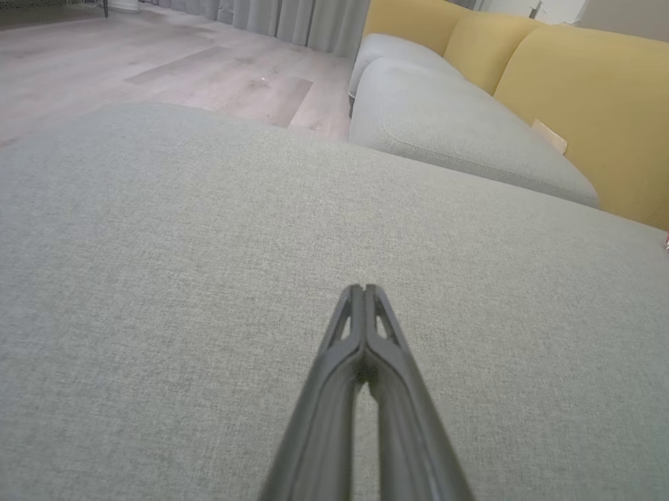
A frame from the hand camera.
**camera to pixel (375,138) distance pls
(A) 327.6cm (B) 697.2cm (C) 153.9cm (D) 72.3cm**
D

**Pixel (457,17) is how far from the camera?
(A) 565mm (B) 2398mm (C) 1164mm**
B

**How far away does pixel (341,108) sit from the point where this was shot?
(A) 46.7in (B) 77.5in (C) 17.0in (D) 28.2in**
B

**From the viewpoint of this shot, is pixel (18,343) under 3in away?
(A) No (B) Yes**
A

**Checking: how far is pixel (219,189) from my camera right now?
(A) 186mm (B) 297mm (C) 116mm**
B

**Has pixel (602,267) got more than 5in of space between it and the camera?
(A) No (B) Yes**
B

